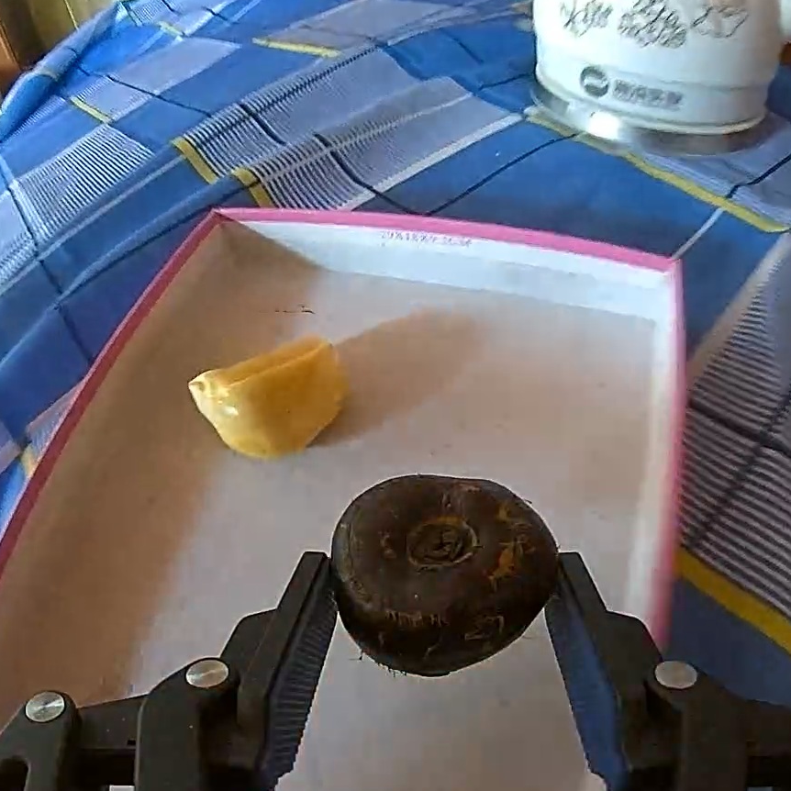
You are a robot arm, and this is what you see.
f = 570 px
Q: If the arm on the image's left takes whichever of the two is further left, which does it take, the small yellow fruit at (275, 401) or the dark round fruit at (443, 567)?
(A) the small yellow fruit (B) the dark round fruit
A: A
Q: Moving straight from the camera at a steady speed, which of the small yellow fruit at (275, 401) or the dark round fruit at (443, 567) would be reached later?
(A) the small yellow fruit (B) the dark round fruit
A: A
Q: Were the two exactly the same model, which would appear bigger in this gripper's view, the dark round fruit at (443, 567) or the small yellow fruit at (275, 401)?
(A) the dark round fruit (B) the small yellow fruit
A: A
Q: Seen by the camera, which item is not farther right, the dark round fruit at (443, 567) or the small yellow fruit at (275, 401)?
(A) the dark round fruit (B) the small yellow fruit
A: B
